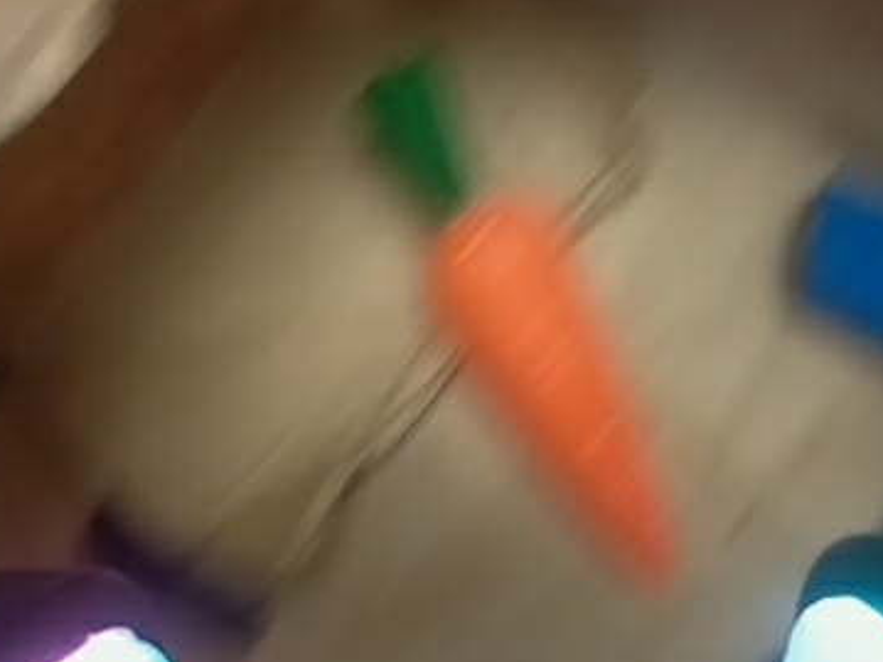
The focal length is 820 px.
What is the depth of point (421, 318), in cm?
18.7
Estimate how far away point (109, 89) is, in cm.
18.3
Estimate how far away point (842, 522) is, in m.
0.18
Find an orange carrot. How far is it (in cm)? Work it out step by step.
Pixel: (512, 306)
Edge pixels: (505, 418), (619, 372)
Apparent span = √((619 - 505)² + (418 - 372)²) = 123 px
Physical span ≈ 2.6 cm
Depth = focal length × physical span / apparent span = 820 × 2.6 / 123 = 17.3 cm
